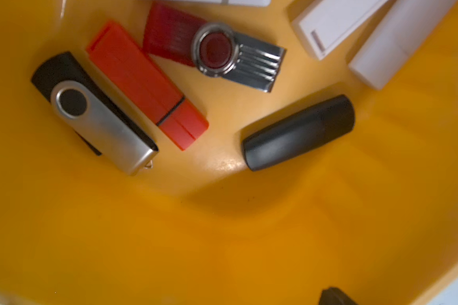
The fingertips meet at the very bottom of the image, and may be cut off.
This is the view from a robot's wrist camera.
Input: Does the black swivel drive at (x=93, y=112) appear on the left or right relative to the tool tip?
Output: Left
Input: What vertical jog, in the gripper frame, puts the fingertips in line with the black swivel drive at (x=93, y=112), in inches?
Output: Up by 2.1in
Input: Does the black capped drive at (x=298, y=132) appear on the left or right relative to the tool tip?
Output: Right
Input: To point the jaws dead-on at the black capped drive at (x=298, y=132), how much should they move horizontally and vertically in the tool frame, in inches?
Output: Right by 1.9in; up by 1.6in
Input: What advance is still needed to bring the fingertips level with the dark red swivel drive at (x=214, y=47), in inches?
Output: ~1.8in
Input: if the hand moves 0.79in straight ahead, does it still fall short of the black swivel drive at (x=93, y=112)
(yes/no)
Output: Yes
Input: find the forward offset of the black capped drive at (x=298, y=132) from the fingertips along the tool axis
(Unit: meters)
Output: ~0.051m
